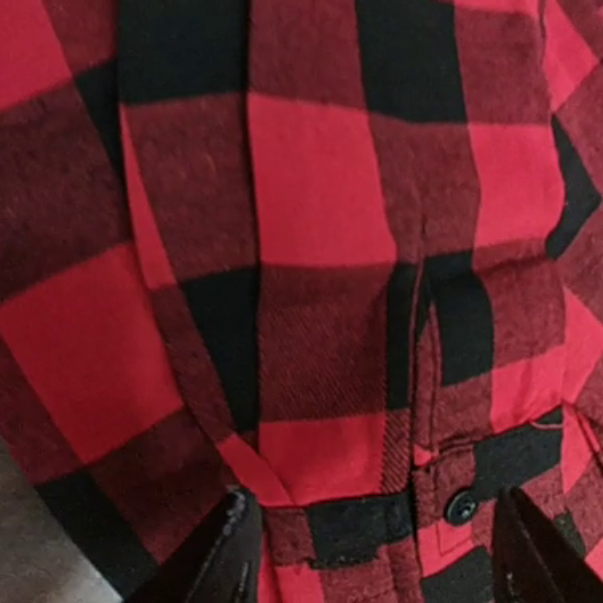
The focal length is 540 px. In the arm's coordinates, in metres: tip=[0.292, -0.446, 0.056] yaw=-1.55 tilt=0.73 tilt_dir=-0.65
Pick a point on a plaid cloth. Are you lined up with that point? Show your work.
Plaid cloth: at (348, 252)
Spot straight below the gripper: (321, 477)
Gap right in the picture ≈ 0.006 m
Gap up in the picture ≈ 0.053 m
Picture right, in the arm's axes = (cos(yaw), sin(yaw)) = (cos(-1.55), sin(-1.55)) = (0.021, -1.000)
Picture up, in the arm's axes = (-sin(yaw), cos(yaw)) = (1.000, 0.021)
Move = gap right × picture right + gap up × picture up = 0.006 × (0.021, -1.000) + 0.053 × (1.000, 0.021) = (0.053, -0.005) m
Goal = tip + move = (0.292, -0.446) + (0.053, -0.005) = (0.345, -0.451) m
Distance to move = √(0.053² + (-0.005)²) = 0.053 m
Lined up (within 0.02 m)? 0.053 ≥ 0.02, so no
